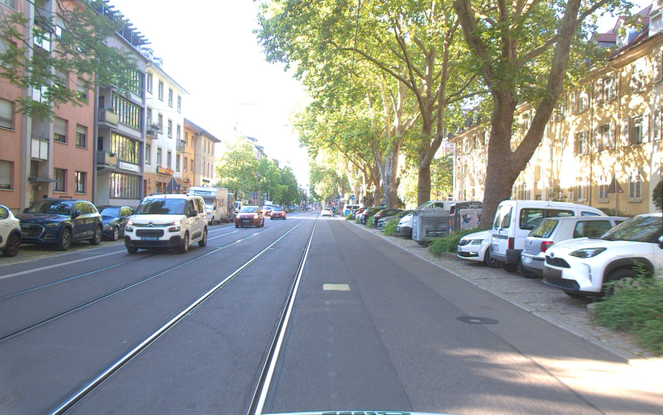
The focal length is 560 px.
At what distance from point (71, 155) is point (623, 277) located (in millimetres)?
34215

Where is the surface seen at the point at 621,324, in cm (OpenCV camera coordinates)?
(378, 152, 741)

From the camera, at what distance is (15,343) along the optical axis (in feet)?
19.8

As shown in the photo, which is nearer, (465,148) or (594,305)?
(594,305)

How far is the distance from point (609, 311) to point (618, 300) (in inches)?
7.4

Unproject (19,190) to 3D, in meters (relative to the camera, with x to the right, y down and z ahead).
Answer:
(-16.37, -0.69, 28.74)

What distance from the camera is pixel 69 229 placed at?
741 inches

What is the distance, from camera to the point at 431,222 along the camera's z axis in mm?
23407

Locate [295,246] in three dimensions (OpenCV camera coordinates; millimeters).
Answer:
(-1557, 1509, 20737)

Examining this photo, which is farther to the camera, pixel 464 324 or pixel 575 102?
pixel 575 102

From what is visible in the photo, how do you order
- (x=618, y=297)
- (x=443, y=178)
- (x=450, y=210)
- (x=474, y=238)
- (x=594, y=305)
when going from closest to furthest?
(x=618, y=297), (x=594, y=305), (x=474, y=238), (x=450, y=210), (x=443, y=178)

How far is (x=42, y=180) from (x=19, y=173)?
1.30 meters

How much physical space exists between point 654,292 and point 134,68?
16.2 meters

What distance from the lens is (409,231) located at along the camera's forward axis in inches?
1122

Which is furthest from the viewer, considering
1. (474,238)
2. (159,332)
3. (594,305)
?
(474,238)

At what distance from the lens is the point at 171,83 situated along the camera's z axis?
57.1 meters

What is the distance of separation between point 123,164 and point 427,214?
28831 mm

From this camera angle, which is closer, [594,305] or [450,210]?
[594,305]

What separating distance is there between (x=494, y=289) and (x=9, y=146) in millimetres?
25933

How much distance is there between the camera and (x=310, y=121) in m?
55.9

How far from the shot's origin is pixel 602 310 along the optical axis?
314 inches

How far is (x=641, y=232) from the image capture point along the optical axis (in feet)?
30.1

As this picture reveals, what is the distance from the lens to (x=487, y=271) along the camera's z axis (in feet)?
46.1
